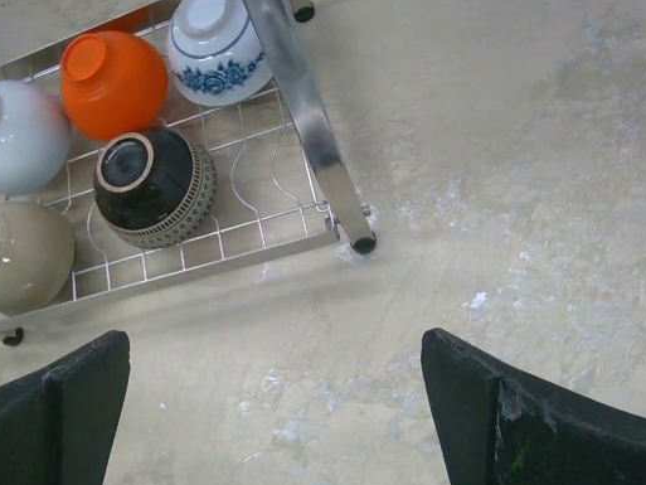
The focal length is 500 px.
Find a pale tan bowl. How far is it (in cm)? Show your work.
Location: (15, 248)
Edges: (15, 202), (15, 314)
Size in pixels = 314 - 202 = 112 px
Actual size ≈ 10.3 cm
Distance from the camera = focal length · actual size / size in pixels = 500 · 10.3 / 112 = 46.0 cm
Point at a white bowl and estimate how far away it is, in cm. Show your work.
Location: (10, 126)
Edges: (2, 80), (23, 193)
Size in pixels = √((23 - 2)² + (193 - 80)²) = 115 px
Actual size ≈ 10.6 cm
Distance from the camera = focal length · actual size / size in pixels = 500 · 10.6 / 115 = 46.1 cm
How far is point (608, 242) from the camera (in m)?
0.387
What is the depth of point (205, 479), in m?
0.438
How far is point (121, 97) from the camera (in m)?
0.454
